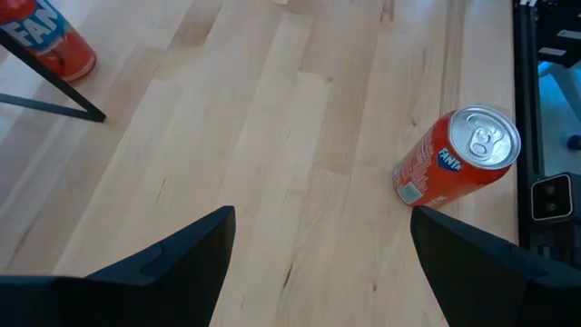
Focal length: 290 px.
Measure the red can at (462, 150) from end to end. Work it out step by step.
Physical size ≈ 12.4 cm
Edges: (393, 184), (514, 126)
Size in the image = √((514 − 393)² + (184 − 126)²) = 134 px
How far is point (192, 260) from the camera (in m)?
0.073
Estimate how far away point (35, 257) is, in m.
0.308
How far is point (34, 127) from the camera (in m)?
0.365
